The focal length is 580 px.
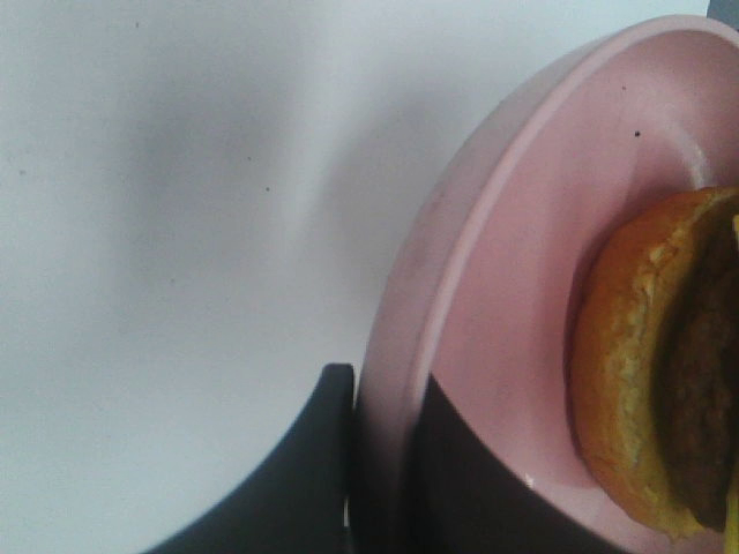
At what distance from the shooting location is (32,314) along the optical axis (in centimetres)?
16.4

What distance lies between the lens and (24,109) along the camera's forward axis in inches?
6.15

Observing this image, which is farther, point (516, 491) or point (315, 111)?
point (315, 111)

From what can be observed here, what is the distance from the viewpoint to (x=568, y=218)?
0.144 meters

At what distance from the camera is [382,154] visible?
22.5 cm

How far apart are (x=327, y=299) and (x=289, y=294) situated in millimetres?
17

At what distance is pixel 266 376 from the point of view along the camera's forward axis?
210 millimetres

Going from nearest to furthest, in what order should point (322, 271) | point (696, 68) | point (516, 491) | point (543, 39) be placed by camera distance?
1. point (516, 491)
2. point (696, 68)
3. point (322, 271)
4. point (543, 39)

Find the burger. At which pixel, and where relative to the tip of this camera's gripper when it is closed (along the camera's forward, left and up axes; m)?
[659,368], offset (0.021, -0.070, 0.004)

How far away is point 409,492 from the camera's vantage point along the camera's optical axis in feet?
0.278

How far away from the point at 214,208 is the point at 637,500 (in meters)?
0.146

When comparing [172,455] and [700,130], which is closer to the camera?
[700,130]

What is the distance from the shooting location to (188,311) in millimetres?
190

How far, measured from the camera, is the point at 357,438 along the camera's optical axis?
97mm

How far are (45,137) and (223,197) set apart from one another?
5.3 centimetres

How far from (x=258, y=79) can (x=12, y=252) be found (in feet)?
0.295

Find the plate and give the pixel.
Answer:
(485, 289)

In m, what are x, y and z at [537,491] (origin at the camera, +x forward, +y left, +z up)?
(0.146, -0.042, -0.059)

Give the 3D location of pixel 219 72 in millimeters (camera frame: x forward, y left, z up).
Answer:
(185, 48, 59)
